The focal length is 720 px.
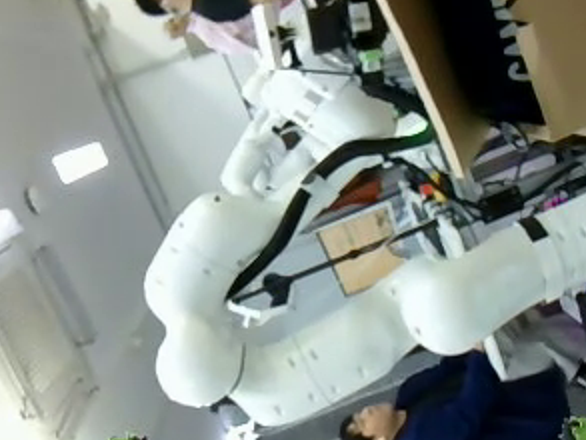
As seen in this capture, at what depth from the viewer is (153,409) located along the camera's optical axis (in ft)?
13.184

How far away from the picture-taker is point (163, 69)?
5621 millimetres

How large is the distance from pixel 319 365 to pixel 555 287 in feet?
1.065

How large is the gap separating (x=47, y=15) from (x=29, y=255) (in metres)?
2.335

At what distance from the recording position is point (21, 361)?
2.841 meters

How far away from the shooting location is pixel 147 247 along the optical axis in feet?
16.594

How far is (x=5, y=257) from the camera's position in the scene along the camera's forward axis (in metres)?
3.061

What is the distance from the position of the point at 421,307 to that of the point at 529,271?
0.494 feet

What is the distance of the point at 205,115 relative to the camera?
18.703 ft

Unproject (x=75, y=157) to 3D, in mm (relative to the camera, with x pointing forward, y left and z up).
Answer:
(4406, 1356, 400)

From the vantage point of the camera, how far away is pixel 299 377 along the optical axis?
3.040 ft

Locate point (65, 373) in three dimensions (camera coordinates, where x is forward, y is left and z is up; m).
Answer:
(3.167, 1.042, -0.687)

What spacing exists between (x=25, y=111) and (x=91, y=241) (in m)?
0.842

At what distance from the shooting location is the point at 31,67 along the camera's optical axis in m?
4.269

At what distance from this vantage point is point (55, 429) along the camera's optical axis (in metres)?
2.846

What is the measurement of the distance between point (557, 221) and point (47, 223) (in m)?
3.168

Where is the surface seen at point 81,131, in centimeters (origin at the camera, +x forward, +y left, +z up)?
(471.0, 141.0, 60.0)

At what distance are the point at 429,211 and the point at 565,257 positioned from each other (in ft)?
6.362
